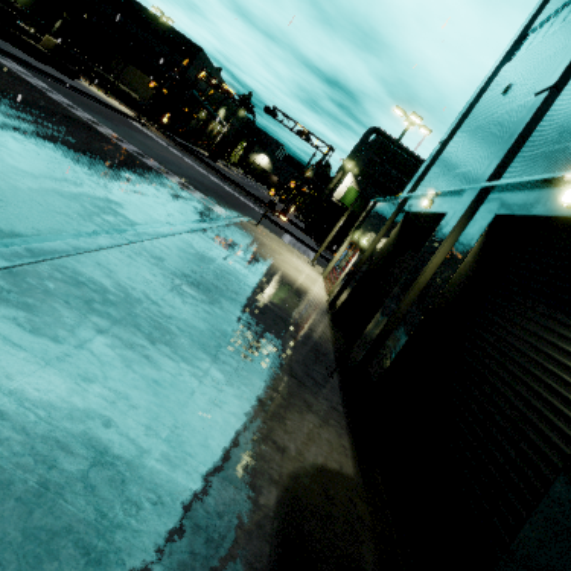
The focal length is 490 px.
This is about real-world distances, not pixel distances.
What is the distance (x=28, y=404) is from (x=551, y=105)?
9.83 metres

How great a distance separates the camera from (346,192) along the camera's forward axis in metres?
59.3

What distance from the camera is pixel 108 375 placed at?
5.25 m

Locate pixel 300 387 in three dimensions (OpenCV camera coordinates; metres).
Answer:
(0.30, 1.64, 8.42)

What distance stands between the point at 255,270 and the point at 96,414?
10822 mm

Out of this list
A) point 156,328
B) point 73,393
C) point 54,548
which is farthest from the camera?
point 156,328

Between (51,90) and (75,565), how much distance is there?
27954 mm

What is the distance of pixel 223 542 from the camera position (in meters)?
4.17

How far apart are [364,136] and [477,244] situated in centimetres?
5394

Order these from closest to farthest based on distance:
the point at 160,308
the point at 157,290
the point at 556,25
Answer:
the point at 160,308 < the point at 157,290 < the point at 556,25

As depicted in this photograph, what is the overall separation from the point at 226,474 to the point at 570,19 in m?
13.8

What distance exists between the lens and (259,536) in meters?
4.49

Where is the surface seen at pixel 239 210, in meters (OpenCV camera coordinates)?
(-2.90, -5.12, 32.49)

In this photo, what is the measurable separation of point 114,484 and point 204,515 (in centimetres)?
78

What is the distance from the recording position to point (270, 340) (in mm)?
9733

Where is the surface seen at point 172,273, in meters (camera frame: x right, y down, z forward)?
(-2.09, -0.30, 9.64)

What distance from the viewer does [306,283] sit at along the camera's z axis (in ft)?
64.6

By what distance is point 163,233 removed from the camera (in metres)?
11.9

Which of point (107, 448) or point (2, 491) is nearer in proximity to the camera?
point (2, 491)

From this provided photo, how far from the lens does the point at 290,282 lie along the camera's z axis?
17.4m

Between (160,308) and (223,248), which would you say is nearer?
(160,308)

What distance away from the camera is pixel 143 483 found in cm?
421

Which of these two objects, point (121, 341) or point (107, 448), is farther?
point (121, 341)
